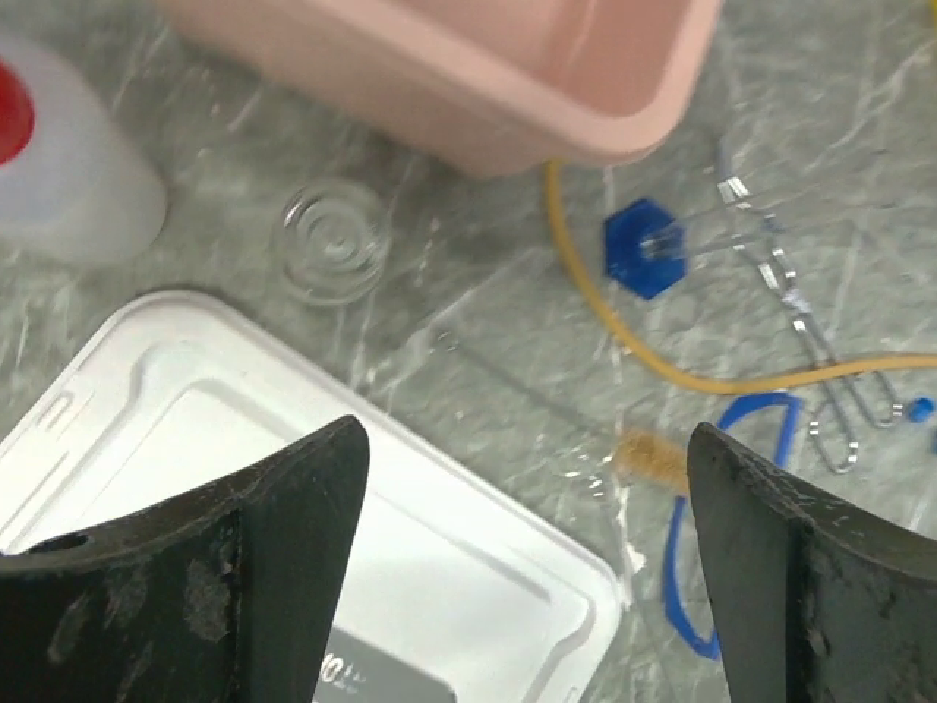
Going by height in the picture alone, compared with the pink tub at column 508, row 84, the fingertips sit lower.
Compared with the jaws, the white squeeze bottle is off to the left.
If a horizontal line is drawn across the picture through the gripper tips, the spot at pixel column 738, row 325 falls above it.
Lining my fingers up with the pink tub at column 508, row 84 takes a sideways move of 0.7 cm to the left.
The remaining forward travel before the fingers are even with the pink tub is 9.7 cm.
